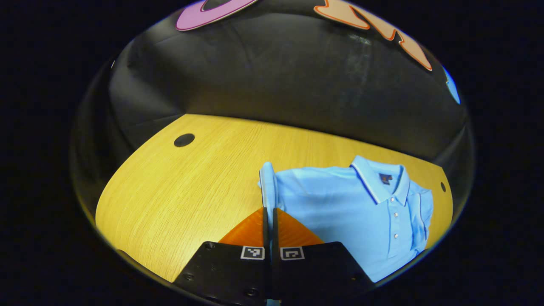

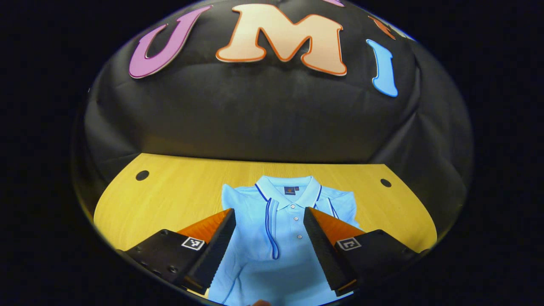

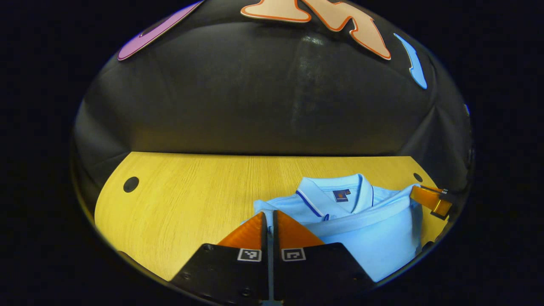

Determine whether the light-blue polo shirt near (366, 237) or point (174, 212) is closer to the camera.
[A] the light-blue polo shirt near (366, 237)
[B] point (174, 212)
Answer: A
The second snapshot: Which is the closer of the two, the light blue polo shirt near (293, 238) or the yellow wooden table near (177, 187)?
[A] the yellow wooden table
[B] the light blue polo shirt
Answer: B
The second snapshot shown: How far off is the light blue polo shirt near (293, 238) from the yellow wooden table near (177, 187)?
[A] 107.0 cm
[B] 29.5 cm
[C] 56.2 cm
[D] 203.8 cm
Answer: B
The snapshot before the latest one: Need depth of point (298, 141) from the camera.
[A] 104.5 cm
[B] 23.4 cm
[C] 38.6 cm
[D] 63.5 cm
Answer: C
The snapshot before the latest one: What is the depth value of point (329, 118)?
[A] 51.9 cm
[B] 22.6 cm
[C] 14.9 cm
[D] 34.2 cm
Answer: D
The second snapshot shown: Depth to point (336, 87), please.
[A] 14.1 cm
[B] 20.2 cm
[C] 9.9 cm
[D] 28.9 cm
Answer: D
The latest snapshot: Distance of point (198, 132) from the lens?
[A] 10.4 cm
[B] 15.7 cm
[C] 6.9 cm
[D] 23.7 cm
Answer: D
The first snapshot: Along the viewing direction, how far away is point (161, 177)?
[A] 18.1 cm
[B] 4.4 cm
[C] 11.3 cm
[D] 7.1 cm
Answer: A
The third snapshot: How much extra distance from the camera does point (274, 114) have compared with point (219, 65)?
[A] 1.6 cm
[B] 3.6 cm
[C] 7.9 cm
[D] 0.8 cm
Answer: C
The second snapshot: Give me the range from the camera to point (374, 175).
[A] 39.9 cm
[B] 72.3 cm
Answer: A
